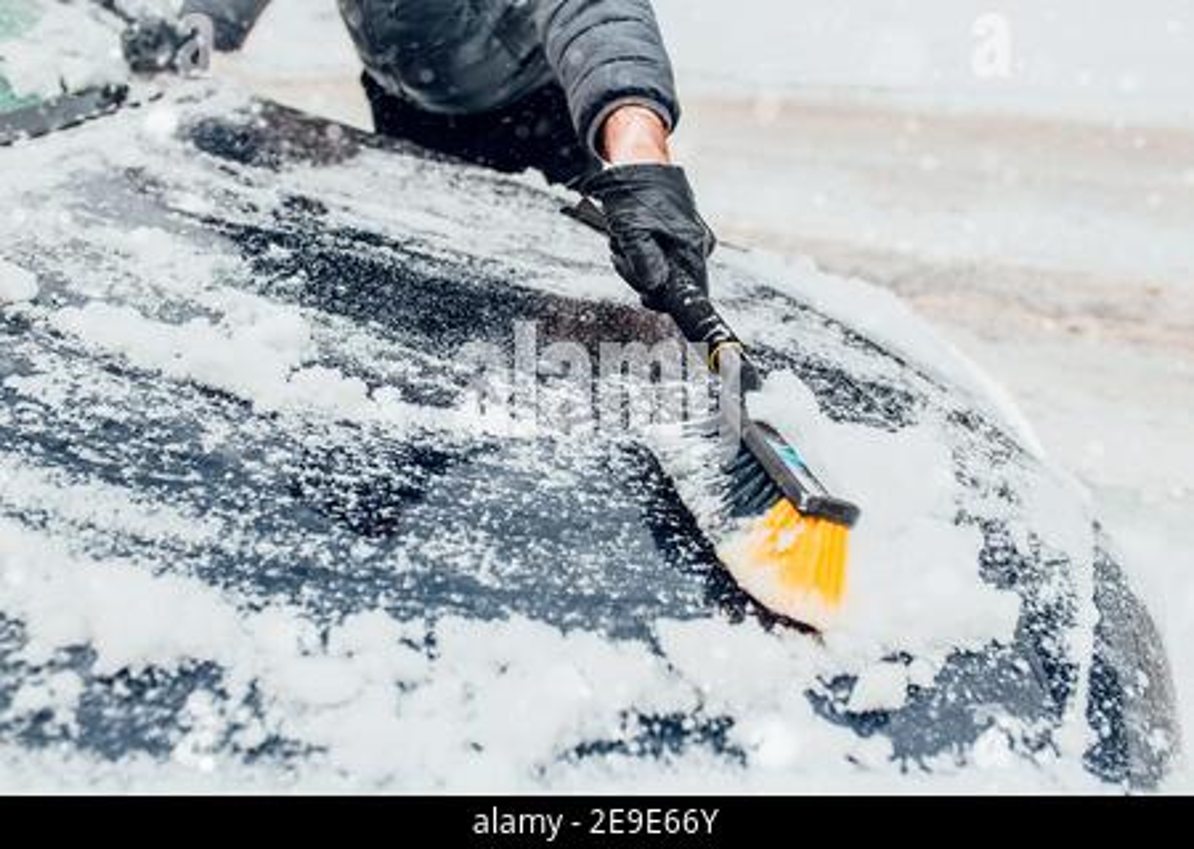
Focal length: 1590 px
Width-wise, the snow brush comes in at 0.10m.
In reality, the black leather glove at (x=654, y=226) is 0.10m wide.
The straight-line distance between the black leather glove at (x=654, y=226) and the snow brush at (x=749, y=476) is 0.34m.
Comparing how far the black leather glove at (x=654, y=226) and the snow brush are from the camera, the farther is the black leather glove.
